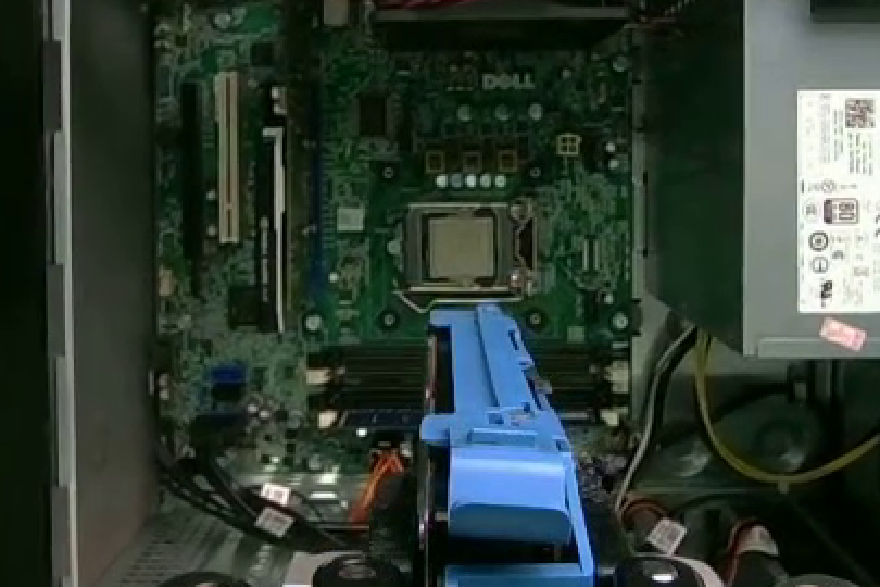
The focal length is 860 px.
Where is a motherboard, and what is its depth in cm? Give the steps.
Location: (355, 183)
Edges: (158, 228), (634, 224)
Size in the image = √((634 - 158)² + (228 - 224)²) = 476 px
Physical size ≈ 24.4 cm
Depth = focal length × physical size / size in the image = 860 × 24.4 / 476 = 44.1 cm
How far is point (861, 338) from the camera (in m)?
0.298
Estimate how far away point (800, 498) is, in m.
0.436
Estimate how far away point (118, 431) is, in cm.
38.3
